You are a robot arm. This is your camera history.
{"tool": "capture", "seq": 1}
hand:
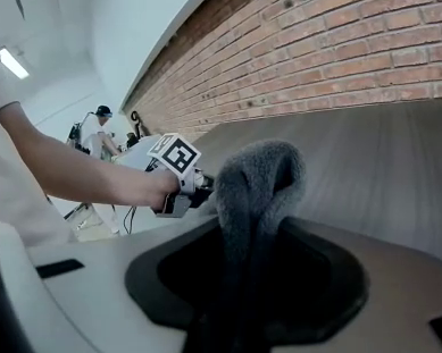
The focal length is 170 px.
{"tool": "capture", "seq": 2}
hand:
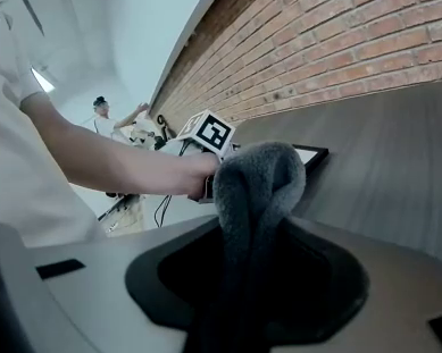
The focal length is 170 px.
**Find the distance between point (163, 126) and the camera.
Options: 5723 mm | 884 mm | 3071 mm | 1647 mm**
3071 mm

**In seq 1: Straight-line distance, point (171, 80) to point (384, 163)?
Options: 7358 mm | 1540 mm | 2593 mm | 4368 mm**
1540 mm

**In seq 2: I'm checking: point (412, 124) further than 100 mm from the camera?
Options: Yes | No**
Yes

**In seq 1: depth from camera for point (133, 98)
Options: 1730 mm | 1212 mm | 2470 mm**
2470 mm

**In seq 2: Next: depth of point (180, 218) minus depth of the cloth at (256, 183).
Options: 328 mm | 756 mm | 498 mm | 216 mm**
498 mm

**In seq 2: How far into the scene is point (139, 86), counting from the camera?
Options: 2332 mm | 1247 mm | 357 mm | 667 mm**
2332 mm

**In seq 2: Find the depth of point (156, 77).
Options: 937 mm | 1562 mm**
1562 mm

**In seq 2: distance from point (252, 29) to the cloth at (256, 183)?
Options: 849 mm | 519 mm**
849 mm

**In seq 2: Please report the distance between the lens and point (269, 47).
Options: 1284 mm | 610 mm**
610 mm

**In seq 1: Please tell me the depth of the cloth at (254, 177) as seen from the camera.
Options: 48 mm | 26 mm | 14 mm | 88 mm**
88 mm

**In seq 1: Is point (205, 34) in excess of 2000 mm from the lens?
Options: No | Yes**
No

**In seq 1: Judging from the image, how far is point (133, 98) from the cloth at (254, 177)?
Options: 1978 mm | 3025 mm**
3025 mm

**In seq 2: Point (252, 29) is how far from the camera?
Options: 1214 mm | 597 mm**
597 mm

